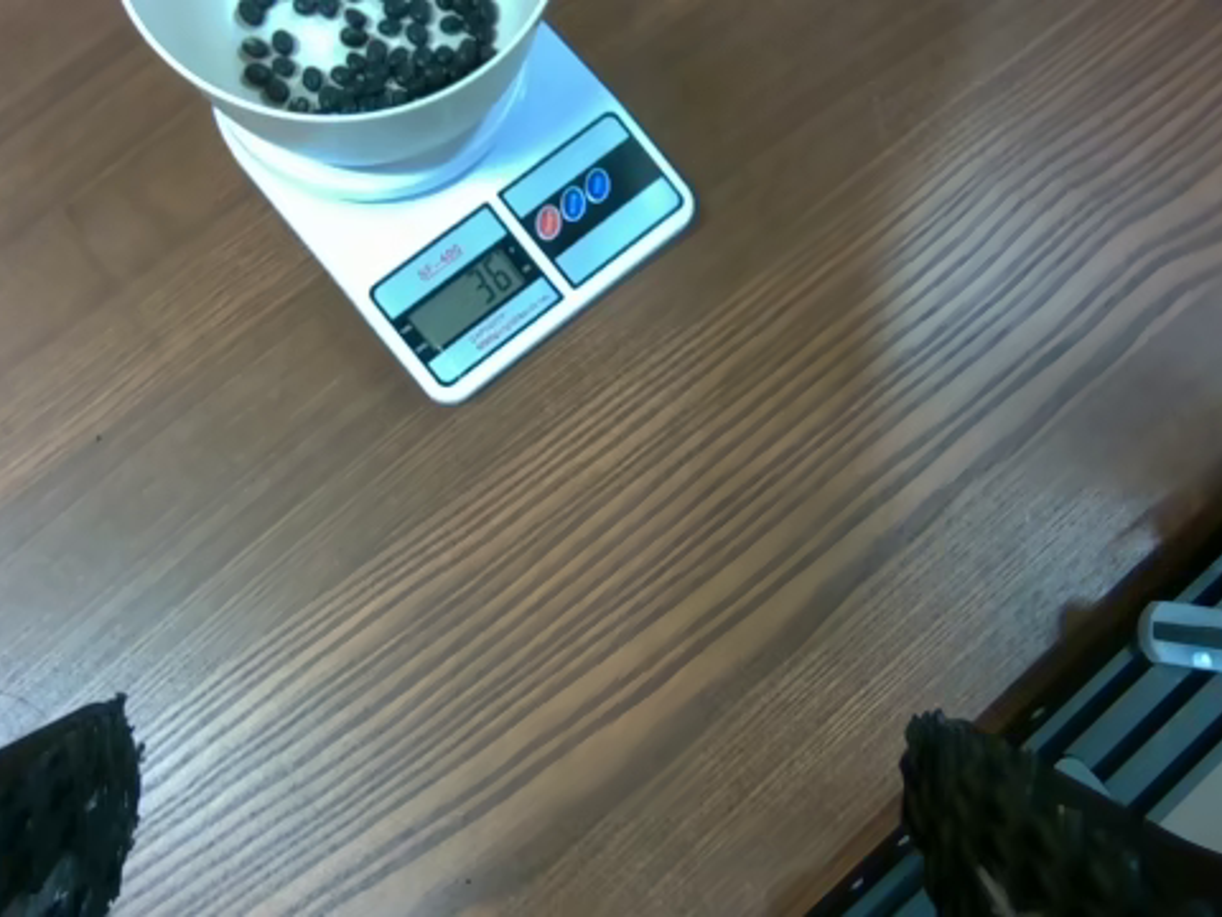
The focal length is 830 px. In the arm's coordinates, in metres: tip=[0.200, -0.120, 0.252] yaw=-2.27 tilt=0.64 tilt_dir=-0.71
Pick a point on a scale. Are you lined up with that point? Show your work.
Scale: at (472, 243)
Spot straight below the gripper: (533, 651)
Error right in the image ~ -0.028 m
Error up in the image ~ 0.175 m
Image right, in the arm's axes = (cos(yaw), sin(yaw)) = (cos(-2.27), sin(-2.27)) = (-0.644, -0.765)
Image up, in the arm's axes = (-sin(yaw), cos(yaw)) = (0.765, -0.644)
Move = error right * image right + error up * image up = -0.028 * (-0.644, -0.765) + 0.175 * (0.765, -0.644) = (0.152, -0.091) m
Goal = tip + move = (0.200, -0.120) + (0.152, -0.091) = (0.352, -0.211) m
Distance to move = sqrt(0.152**2 + (-0.091)**2) = 0.177 m
Lined up (within 0.02 m)? 0.177 >= 0.02, so no
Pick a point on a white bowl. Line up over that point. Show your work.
White bowl: at (352, 141)
Spot straight below the gripper: (533, 651)
Error right in the image ~ -0.068 m
Error up in the image ~ 0.183 m
Image right, in the arm's axes = (cos(yaw), sin(yaw)) = (cos(-2.27), sin(-2.27)) = (-0.644, -0.765)
Image up, in the arm's axes = (-sin(yaw), cos(yaw)) = (0.765, -0.644)
Move = error right * image right + error up * image up = -0.068 * (-0.644, -0.765) + 0.183 * (0.765, -0.644) = (0.184, -0.066) m
Goal = tip + move = (0.200, -0.120) + (0.184, -0.066) = (0.384, -0.186) m
Distance to move = sqrt(0.184**2 + (-0.066)**2) = 0.195 m
Lined up before the move (within 0.02 m)? 0.195 >= 0.02, so no
